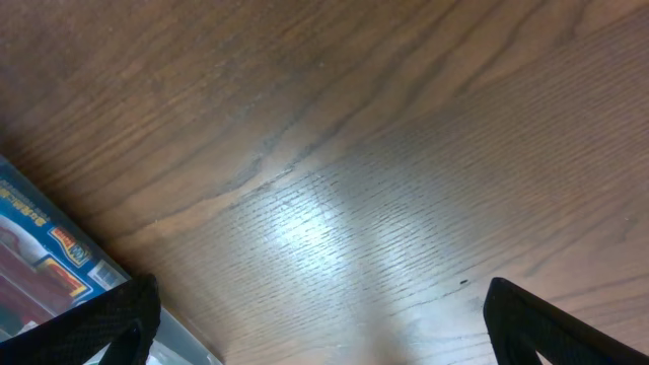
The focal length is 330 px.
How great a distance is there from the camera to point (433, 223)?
26.0 cm

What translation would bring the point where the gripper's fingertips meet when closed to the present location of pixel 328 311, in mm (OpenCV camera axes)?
(6, 85, 206)

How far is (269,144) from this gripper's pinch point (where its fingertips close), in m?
0.154

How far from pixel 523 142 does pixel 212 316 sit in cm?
29.6

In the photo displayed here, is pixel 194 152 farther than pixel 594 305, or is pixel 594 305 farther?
pixel 594 305

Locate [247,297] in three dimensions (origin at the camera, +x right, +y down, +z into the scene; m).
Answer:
(-0.066, 0.104, 0.293)

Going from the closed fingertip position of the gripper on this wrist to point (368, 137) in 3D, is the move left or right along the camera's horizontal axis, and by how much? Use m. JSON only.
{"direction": "right", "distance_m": 0.033}

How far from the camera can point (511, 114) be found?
223 millimetres

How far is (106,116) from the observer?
8.76 inches

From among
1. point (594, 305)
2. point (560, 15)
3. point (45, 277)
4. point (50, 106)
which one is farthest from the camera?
point (594, 305)

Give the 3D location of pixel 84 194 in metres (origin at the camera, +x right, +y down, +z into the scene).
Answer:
(-0.180, 0.010, 0.248)

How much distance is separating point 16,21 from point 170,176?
0.415 feet

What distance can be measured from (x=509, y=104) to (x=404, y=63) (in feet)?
0.258

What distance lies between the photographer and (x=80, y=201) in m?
0.250

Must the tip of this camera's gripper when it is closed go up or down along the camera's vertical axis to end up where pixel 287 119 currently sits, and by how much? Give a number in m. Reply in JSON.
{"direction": "up", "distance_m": 0.077}

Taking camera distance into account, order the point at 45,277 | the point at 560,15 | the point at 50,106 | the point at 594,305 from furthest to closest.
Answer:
the point at 594,305 > the point at 45,277 > the point at 50,106 > the point at 560,15

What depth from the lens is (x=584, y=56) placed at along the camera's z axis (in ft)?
0.679

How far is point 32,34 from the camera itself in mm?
201

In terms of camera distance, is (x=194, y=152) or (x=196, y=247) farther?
(x=196, y=247)

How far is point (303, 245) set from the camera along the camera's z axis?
0.268 metres

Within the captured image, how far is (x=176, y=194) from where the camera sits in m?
0.248

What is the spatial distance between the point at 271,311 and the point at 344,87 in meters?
0.208

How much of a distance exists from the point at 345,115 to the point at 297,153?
43mm

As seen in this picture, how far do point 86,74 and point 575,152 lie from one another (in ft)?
1.113

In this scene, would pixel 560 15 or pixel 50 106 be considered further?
pixel 50 106

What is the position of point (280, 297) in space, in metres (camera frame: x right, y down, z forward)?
(-0.037, 0.104, 0.293)

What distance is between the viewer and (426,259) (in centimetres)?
27.5
